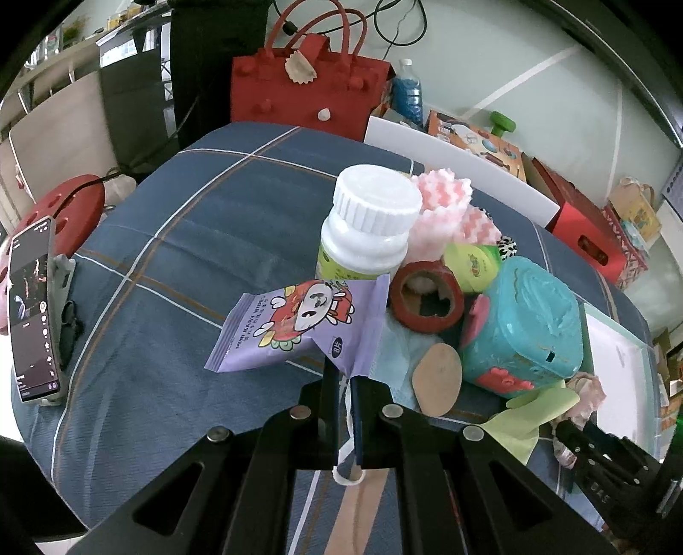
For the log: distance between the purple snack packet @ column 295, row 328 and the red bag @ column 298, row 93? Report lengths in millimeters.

467 mm or so.

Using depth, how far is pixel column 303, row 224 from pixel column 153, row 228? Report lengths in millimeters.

Estimated: 152 mm.

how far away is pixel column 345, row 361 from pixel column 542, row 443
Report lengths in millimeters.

Estimated: 219 mm.

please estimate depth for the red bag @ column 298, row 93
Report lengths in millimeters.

Approximately 378 mm.

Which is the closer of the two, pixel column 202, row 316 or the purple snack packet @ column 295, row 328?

Closer: the purple snack packet @ column 295, row 328

